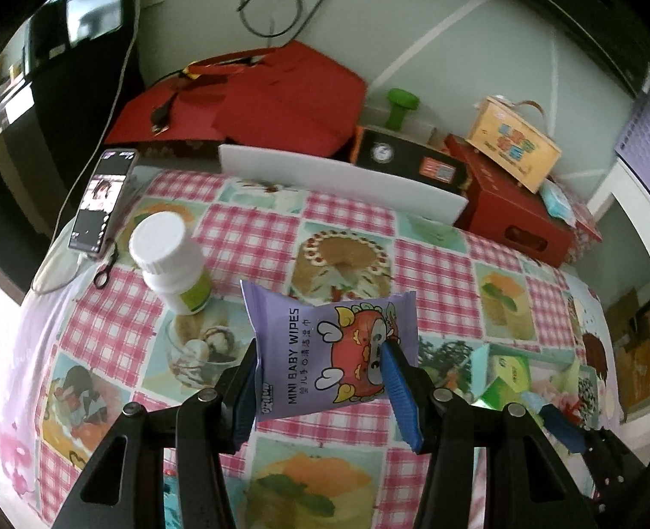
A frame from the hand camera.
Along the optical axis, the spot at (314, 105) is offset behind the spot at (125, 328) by 126 mm.
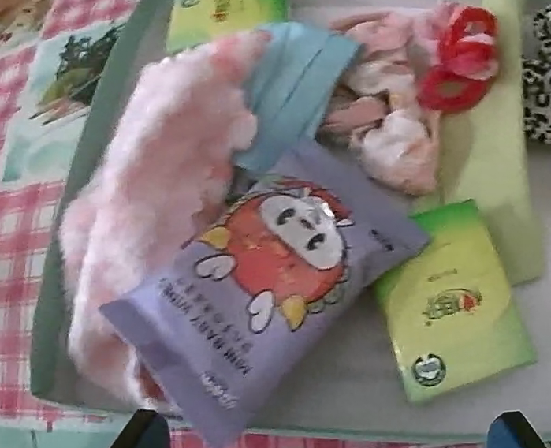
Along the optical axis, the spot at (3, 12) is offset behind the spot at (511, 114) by 162 mm.
